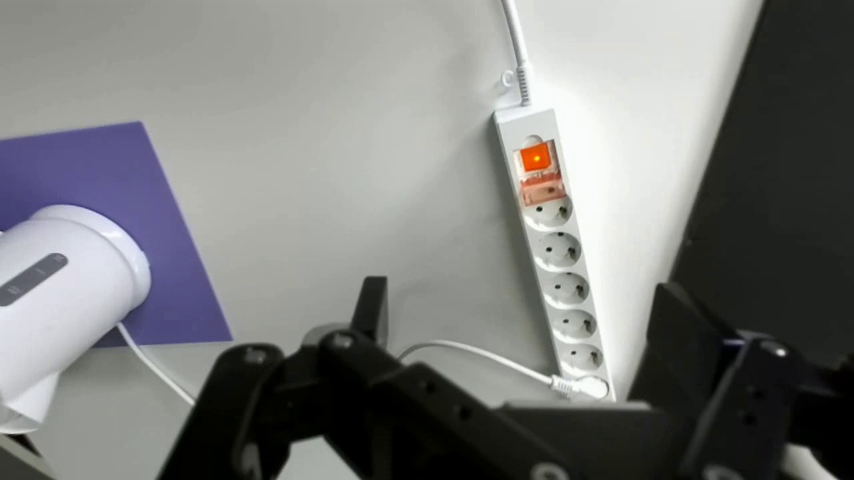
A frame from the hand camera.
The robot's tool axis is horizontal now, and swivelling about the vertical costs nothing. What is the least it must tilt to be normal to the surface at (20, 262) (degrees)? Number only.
3
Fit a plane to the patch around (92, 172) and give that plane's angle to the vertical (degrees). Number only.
89
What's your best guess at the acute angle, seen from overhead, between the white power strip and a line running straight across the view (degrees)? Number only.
72
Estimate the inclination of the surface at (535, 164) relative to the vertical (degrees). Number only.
81
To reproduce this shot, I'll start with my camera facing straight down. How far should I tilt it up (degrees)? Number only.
30
